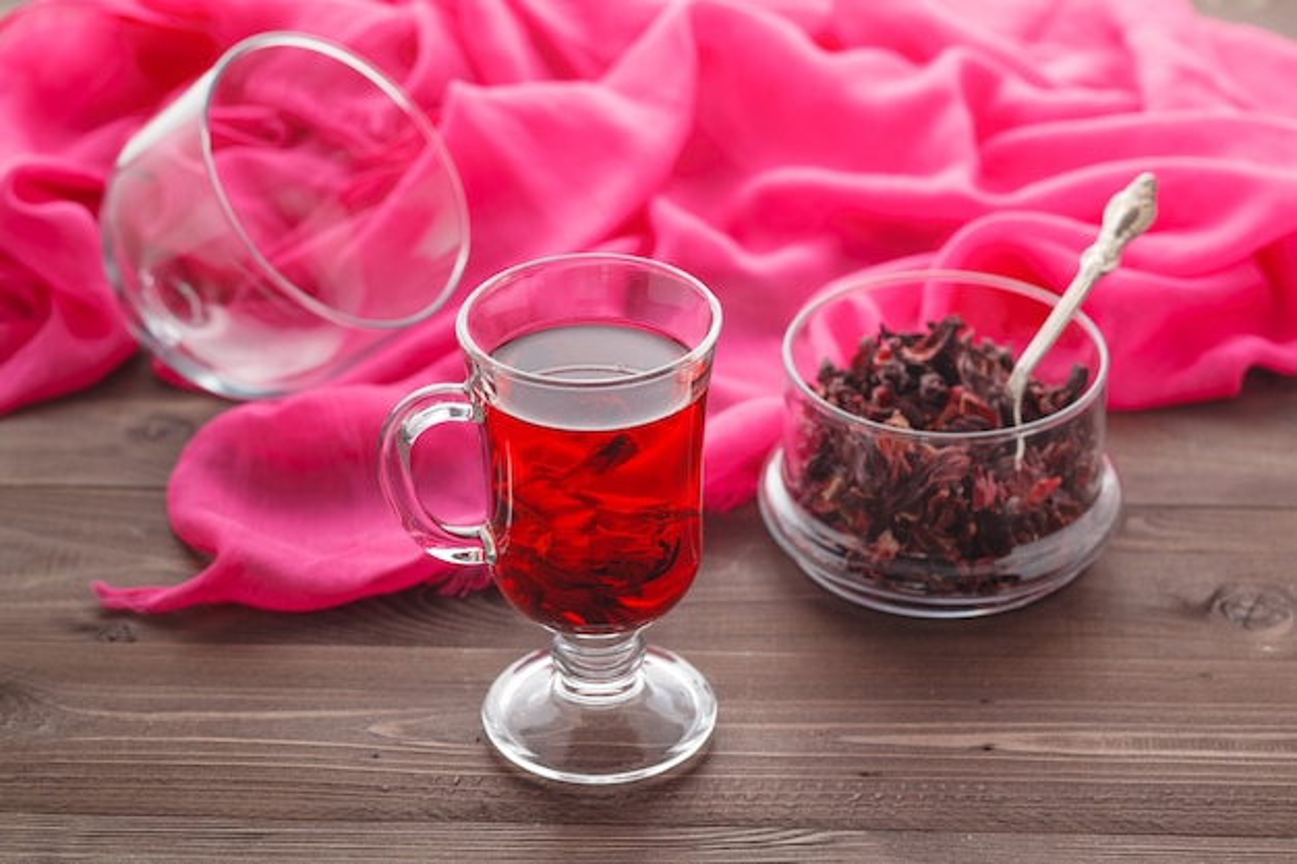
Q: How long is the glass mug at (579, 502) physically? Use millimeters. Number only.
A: 149
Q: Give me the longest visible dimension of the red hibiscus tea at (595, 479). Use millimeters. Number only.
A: 85
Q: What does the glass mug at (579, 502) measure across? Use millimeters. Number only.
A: 86
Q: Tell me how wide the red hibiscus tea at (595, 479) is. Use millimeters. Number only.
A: 59
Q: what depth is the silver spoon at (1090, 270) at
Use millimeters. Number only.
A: 789
